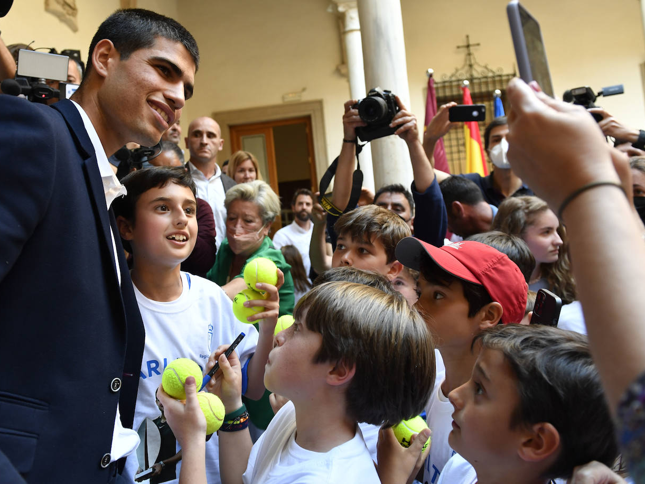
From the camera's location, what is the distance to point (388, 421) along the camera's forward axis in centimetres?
147

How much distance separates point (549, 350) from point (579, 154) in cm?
67

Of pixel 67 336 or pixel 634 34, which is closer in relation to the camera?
pixel 67 336

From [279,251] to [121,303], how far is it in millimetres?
1984

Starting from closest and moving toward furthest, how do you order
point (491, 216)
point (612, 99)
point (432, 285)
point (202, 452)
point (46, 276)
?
1. point (46, 276)
2. point (202, 452)
3. point (432, 285)
4. point (491, 216)
5. point (612, 99)

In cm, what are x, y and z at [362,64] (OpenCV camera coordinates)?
(57, -255, 841)

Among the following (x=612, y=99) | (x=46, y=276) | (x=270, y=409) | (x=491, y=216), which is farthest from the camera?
(x=612, y=99)

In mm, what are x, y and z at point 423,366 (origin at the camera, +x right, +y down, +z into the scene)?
(252, 309, 1454)

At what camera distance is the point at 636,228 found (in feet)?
1.97

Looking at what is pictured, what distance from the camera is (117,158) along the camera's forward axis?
307cm

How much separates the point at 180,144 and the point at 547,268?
25.0 feet

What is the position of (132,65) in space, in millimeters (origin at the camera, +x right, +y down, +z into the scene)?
(-470, -438, 1444)

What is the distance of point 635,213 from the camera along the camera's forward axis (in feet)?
2.11

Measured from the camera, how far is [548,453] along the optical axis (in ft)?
3.69

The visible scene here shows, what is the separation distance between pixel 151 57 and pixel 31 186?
60 centimetres

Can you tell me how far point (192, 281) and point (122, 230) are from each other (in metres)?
0.31

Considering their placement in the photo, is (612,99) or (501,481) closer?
(501,481)

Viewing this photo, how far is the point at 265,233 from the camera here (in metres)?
3.42

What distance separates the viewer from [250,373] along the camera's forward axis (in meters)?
2.10

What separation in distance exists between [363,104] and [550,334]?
1.86 m

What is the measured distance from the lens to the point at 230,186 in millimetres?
4623

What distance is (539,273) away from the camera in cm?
286

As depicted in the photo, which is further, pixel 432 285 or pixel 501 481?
pixel 432 285
